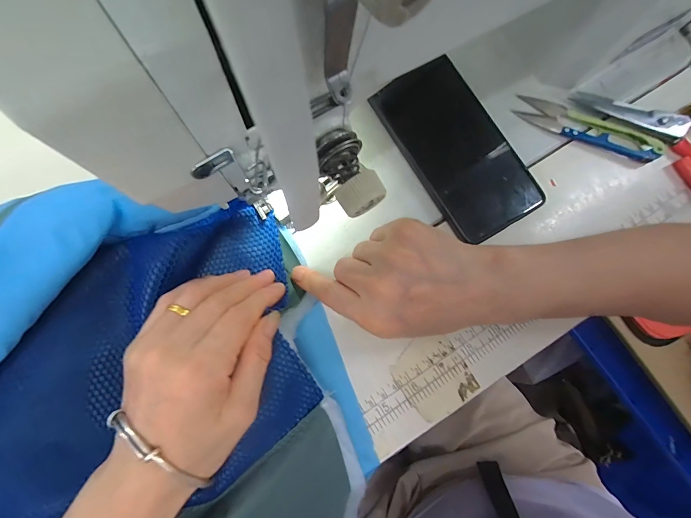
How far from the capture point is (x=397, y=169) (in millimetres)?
278

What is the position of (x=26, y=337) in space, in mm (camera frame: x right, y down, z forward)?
(-196, 48, 194)

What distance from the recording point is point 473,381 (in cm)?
25.4

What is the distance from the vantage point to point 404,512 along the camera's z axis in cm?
41.1

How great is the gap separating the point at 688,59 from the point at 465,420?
1.360ft

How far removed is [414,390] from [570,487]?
0.917 ft

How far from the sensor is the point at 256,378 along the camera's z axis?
0.189m

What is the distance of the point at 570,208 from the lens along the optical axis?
0.286 meters

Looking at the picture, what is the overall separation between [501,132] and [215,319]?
0.860ft

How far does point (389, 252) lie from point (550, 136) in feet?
0.669

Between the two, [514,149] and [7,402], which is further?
[514,149]

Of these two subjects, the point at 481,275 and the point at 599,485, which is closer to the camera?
the point at 481,275

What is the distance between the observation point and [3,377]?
18.8 centimetres

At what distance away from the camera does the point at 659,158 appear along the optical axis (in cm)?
29.2

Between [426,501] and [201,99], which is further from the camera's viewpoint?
[426,501]

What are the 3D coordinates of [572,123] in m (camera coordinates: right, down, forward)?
(0.192, -0.115, 0.292)

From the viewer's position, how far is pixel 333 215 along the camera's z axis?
26.8cm

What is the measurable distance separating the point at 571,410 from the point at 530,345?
2.509 feet

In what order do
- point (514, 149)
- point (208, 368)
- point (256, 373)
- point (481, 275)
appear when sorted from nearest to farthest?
point (208, 368), point (256, 373), point (481, 275), point (514, 149)

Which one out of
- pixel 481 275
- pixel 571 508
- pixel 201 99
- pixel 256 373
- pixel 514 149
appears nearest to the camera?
pixel 201 99

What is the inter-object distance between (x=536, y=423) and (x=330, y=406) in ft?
1.106

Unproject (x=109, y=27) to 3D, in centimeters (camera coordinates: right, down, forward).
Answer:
(-4.6, -4.5, 6.3)

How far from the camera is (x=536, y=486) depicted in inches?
14.62
